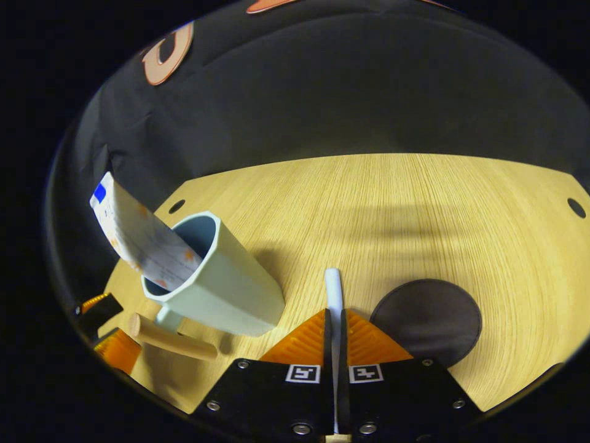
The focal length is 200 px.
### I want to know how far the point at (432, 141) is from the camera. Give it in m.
approx. 0.237 metres

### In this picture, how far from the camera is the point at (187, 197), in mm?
approx. 450 millimetres

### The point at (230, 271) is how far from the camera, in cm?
approx. 10.6 centimetres

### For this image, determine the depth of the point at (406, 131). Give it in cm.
approx. 24.4 centimetres

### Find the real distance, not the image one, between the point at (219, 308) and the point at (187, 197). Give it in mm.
approx. 439 millimetres

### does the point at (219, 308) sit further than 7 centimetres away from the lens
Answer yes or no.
yes

